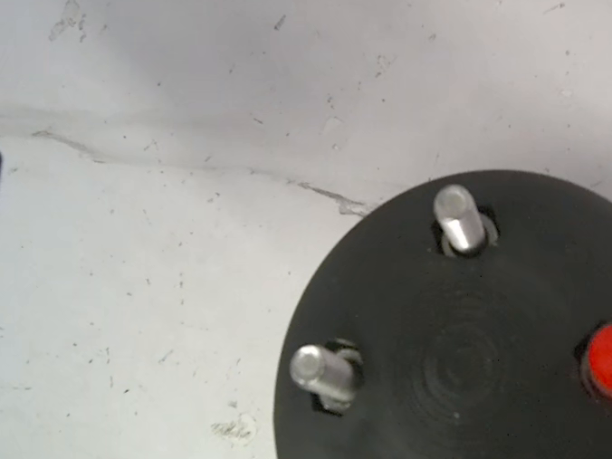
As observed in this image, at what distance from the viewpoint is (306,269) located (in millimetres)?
267

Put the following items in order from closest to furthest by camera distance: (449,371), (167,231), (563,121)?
(449,371) → (563,121) → (167,231)

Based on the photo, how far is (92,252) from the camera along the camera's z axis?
314 mm

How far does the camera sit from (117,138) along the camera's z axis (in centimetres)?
33.2

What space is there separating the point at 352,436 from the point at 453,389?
0.02 meters

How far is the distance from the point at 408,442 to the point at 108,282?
21.9 centimetres

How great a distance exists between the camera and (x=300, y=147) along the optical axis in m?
0.29

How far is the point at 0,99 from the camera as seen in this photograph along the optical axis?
0.37 m

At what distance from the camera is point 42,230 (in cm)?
33.0

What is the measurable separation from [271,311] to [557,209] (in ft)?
0.53

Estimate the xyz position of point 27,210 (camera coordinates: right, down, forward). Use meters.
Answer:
(-0.131, -0.008, 0.338)

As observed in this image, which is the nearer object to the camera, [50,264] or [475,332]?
[475,332]

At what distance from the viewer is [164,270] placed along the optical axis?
0.29m

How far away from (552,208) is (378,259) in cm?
3.9

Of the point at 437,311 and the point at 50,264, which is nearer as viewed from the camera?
the point at 437,311

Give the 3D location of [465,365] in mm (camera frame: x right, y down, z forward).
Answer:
(31, 24, 111)

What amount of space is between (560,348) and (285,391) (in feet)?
0.20

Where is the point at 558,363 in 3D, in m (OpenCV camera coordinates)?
(0.047, 0.023, 0.106)

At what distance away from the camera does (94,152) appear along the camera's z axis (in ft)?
1.10

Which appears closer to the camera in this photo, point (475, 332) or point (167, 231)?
point (475, 332)

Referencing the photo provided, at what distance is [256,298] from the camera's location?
0.27m

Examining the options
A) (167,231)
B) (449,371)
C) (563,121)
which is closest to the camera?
(449,371)

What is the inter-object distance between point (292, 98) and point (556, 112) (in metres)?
0.12
